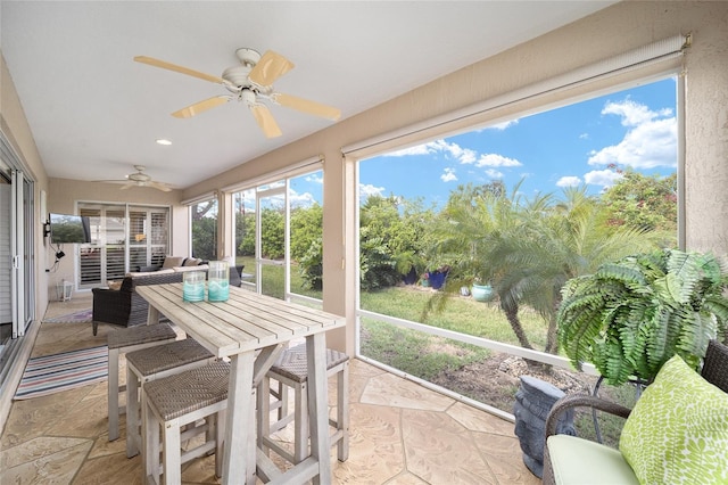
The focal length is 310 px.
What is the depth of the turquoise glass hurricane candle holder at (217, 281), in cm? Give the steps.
Opposite edges: (218, 260), (218, 302)
True span: about 23.3 cm
Span in the image = 302 - 260 = 42 px
Depth = focal length * true span / span in the image = 310 * 23.3 / 42 = 172.0 cm
